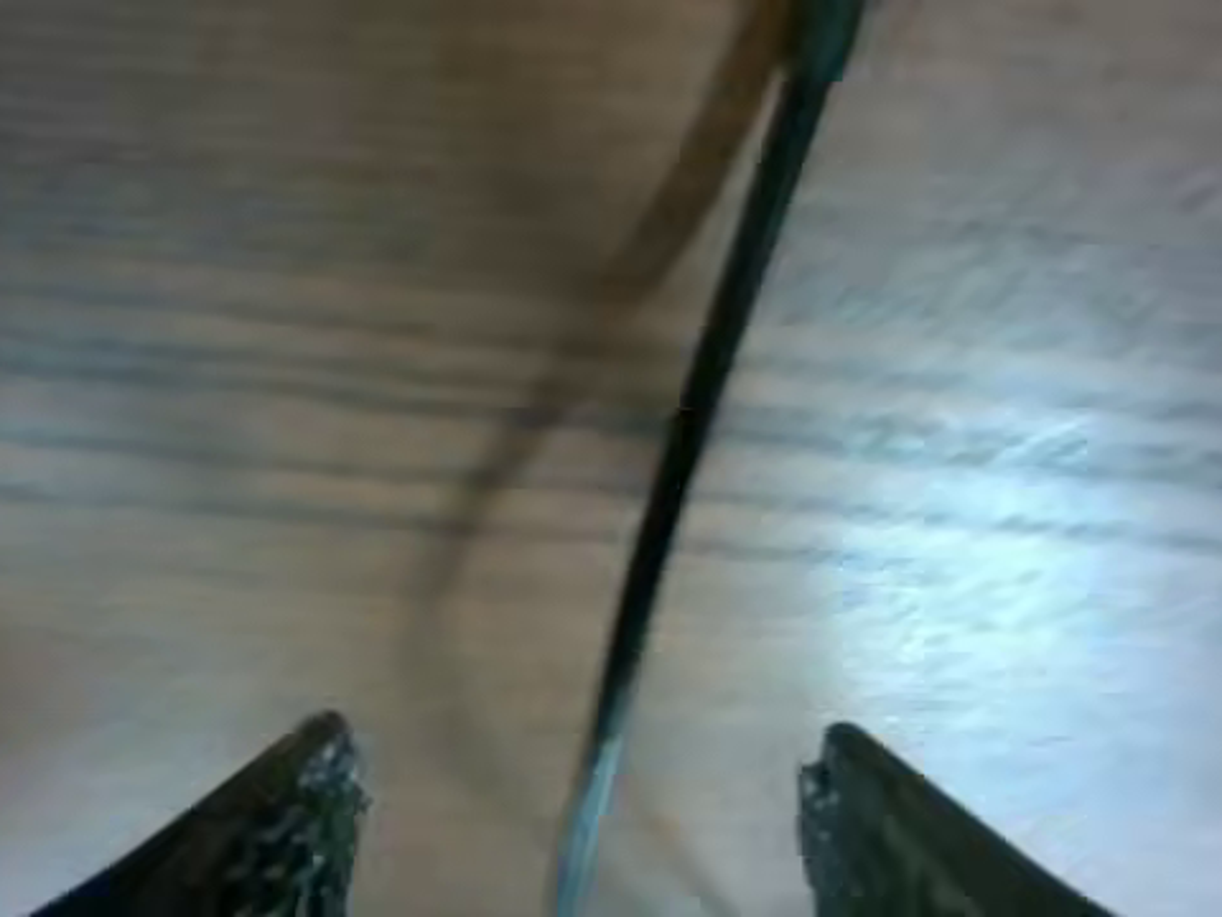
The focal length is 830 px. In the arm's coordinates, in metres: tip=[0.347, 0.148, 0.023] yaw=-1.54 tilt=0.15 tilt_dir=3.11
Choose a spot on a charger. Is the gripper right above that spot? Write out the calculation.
Charger: pixel (688, 434)
Going straight down, the gripper lands at: (593, 566)
Offset right in the image ≈ 0.012 m
Offset up in the image ≈ 0.027 m
Image right, in the arm's axes = (cos(yaw), sin(yaw)) = (cos(-1.54), sin(-1.54)) = (0.031, -1.000)
Image up, in the arm's axes = (-sin(yaw), cos(yaw)) = (1.000, 0.031)
Move = offset right × image right + offset up × image up = 0.012 × (0.031, -1.000) + 0.027 × (1.000, 0.031) = (0.027, -0.011) m
New position = tip + move = (0.347, 0.148) + (0.027, -0.011) = (0.374, 0.137) m
Distance to move = √(0.027² + (-0.011)²) = 0.029 m
Lined up (within 0.02 m)? 0.029 ≥ 0.02, so no
